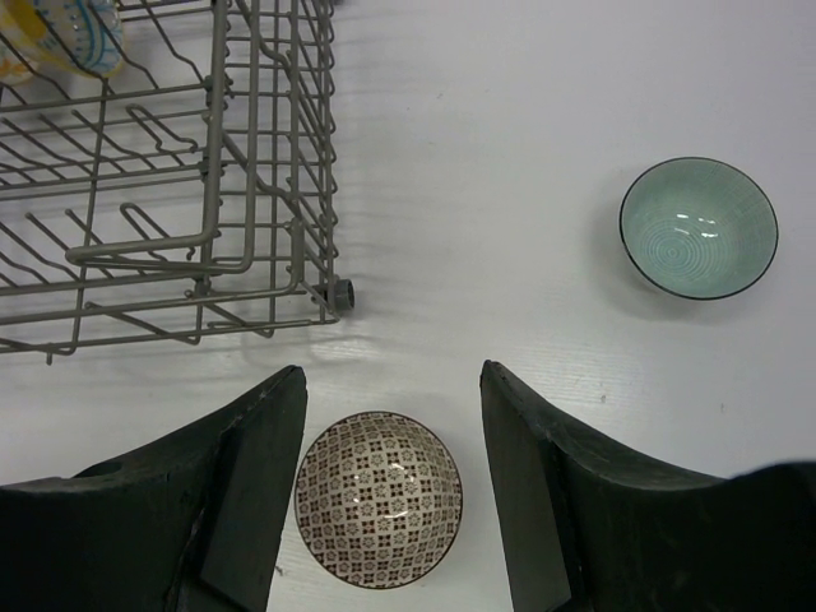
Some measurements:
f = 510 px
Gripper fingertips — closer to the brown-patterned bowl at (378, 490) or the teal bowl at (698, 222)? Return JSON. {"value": "brown-patterned bowl"}
